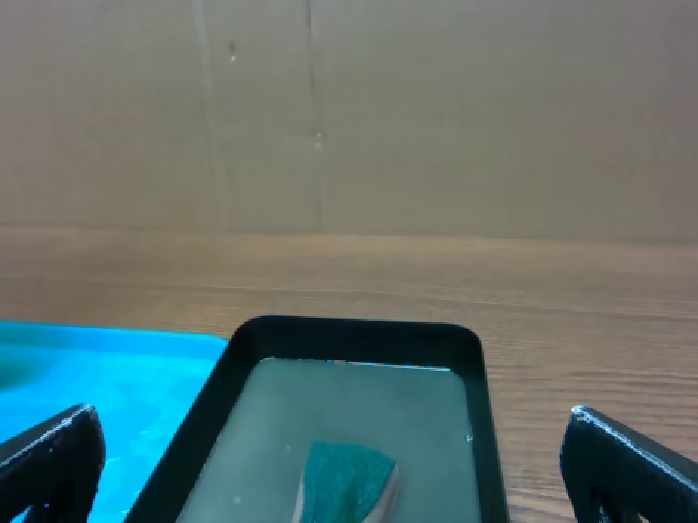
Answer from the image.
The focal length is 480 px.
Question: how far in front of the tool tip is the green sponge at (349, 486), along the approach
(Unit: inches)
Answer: 4.5

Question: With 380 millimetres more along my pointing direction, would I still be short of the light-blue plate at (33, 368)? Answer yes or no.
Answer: no

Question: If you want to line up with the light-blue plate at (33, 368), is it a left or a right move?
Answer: left

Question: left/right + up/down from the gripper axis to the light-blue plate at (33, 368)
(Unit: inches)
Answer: 10.3 left and 7.5 down

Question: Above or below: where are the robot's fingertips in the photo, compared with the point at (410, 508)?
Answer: above

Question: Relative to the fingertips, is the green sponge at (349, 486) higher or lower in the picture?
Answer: lower

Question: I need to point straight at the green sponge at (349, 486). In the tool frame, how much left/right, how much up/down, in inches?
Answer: 0.4 right and 6.0 down

